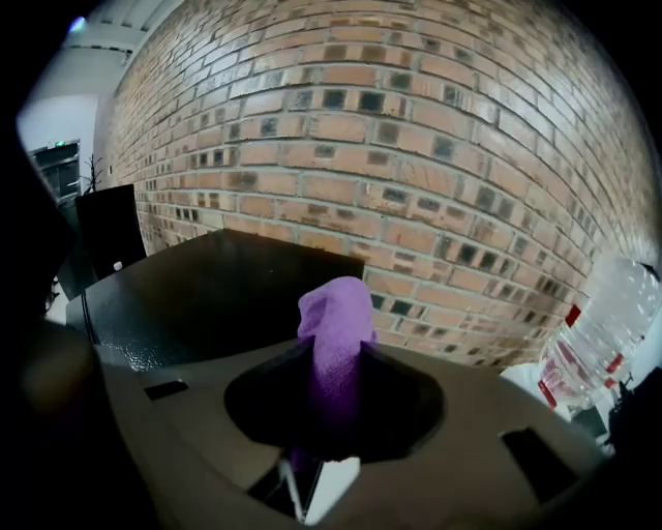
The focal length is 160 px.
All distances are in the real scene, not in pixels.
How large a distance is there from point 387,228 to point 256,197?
12.45 inches

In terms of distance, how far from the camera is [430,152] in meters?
0.223

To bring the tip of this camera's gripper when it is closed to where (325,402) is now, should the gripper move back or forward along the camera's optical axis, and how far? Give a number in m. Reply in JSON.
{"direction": "back", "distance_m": 0.029}

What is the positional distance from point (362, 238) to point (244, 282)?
0.240 m

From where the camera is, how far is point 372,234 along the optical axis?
318mm

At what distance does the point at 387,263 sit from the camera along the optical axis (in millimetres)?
336

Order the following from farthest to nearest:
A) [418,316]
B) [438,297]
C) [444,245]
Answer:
[418,316]
[438,297]
[444,245]

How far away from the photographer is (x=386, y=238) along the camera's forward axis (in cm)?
31.4

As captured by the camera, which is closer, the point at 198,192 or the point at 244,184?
the point at 244,184

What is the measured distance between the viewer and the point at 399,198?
27.4cm

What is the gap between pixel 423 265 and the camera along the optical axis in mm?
316

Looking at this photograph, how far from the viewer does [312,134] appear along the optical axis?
25.9cm

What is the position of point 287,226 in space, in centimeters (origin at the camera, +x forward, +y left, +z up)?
(35.8, 10.8, 8.4)

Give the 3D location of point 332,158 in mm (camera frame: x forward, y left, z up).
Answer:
(273, -1, 201)

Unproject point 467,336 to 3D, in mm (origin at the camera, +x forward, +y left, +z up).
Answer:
(362, -413, -231)

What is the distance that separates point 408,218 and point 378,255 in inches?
3.88

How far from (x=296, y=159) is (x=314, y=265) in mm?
224

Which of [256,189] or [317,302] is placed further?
[256,189]

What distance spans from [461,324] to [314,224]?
1.586 ft

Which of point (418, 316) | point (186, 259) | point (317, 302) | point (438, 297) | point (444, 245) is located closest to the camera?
point (317, 302)

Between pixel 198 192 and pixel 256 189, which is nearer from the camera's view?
pixel 256 189

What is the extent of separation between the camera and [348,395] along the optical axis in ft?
0.258

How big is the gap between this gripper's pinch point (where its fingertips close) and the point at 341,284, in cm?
4.2

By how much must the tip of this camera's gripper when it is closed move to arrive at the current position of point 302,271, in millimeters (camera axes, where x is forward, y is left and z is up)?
(159, 44, 35)

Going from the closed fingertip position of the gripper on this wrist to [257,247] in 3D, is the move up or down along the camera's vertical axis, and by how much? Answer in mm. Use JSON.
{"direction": "up", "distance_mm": 82}

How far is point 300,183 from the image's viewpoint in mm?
309

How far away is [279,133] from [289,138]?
1.09 inches
